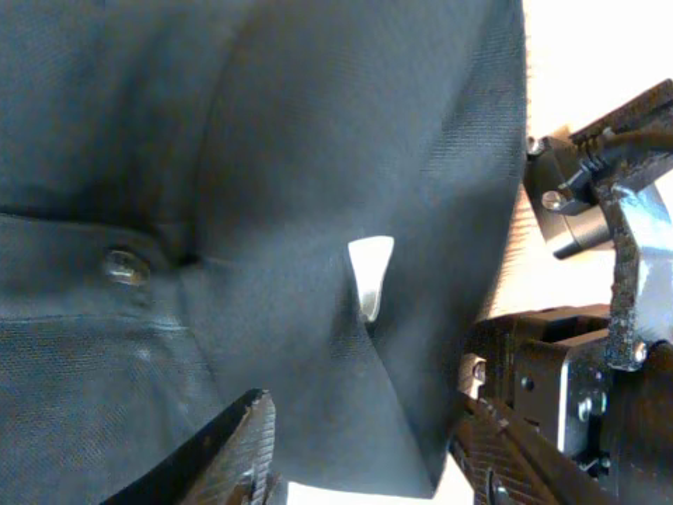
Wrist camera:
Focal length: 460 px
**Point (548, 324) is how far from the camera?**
0.137 metres.

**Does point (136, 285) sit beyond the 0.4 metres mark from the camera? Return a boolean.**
False

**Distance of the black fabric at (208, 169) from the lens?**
0.175 metres.

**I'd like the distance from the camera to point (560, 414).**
0.111 metres.

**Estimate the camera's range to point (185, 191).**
0.178 metres.

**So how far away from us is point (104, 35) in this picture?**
0.156 metres.

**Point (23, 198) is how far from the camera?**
0.163 metres.

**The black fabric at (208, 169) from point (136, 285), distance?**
0.052 metres.

